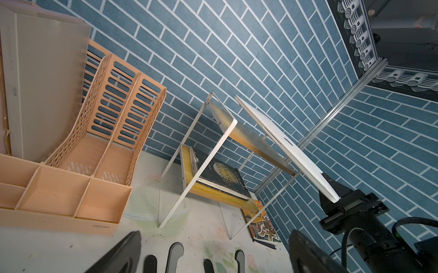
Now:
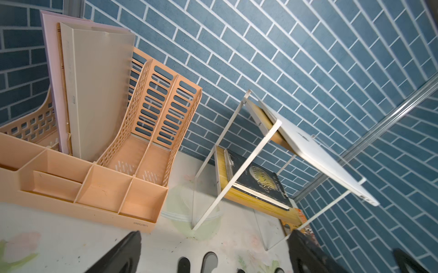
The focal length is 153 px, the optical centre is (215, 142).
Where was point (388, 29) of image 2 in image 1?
[318, 51]
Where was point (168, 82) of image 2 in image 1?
[130, 79]
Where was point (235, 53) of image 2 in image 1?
[198, 57]
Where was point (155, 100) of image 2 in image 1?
[116, 97]
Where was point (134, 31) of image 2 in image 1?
[89, 22]
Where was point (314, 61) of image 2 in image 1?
[266, 71]
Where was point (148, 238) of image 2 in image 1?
[110, 240]
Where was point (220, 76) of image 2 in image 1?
[184, 77]
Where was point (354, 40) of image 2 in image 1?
[295, 56]
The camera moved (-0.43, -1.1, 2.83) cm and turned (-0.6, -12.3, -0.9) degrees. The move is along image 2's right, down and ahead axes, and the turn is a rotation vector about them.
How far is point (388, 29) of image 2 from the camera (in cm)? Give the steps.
In image 1: (318, 51)
Lens distortion: small, but non-square pixels can throw off triangulation
Estimated depth ~ 50.8 cm
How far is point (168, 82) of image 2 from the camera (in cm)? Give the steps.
In image 1: (130, 79)
Lens distortion: small
Without the rotation = (130, 79) rotated by (0.6, 12.3, 0.9) degrees = (170, 82)
Shift in x = 170 - 168 = 2 px, too small to triangulate
Estimated depth ~ 46.6 cm
